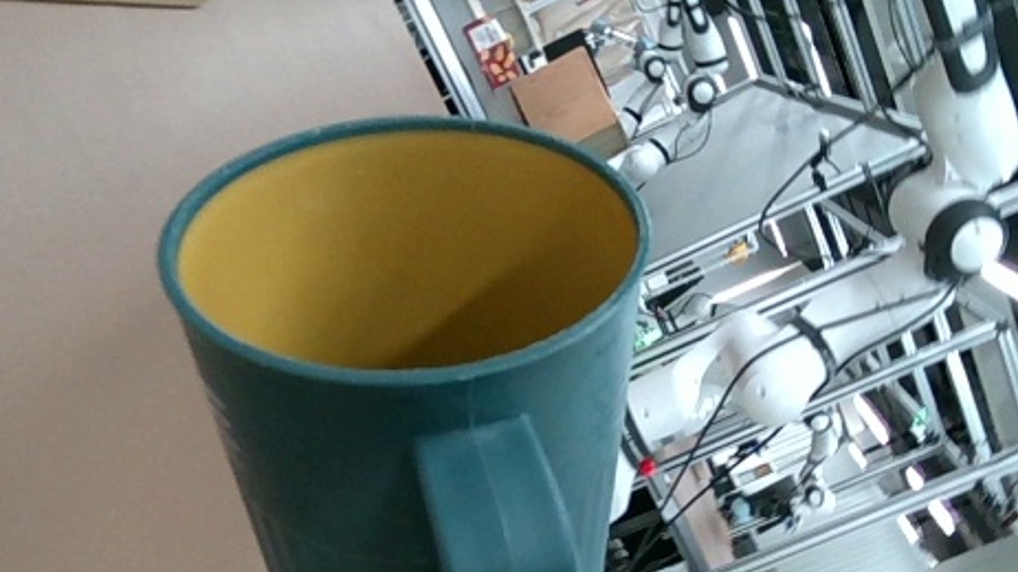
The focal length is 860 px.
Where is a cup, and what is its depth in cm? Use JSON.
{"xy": [401, 291], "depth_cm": 17.4}
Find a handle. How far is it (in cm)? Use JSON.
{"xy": [493, 500], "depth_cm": 11.2}
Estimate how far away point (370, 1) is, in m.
1.487
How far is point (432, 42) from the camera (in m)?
2.122
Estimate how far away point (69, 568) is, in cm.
36.3
